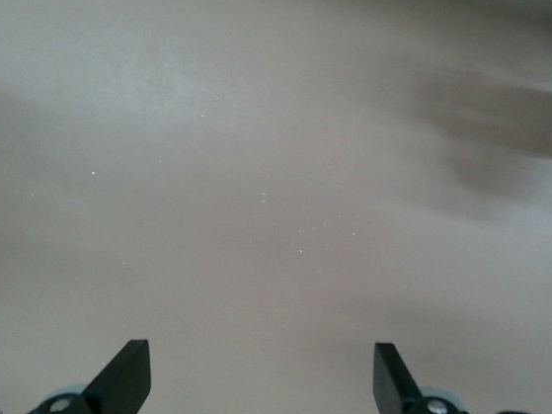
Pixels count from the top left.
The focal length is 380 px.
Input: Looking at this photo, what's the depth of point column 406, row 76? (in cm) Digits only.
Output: 56.5
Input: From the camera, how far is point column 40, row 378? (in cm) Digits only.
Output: 63.4
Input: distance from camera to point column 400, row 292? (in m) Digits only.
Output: 0.593
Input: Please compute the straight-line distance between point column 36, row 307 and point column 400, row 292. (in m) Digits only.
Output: 0.585
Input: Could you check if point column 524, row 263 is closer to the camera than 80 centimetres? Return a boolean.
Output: true
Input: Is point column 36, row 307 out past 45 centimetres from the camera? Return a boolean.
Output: true
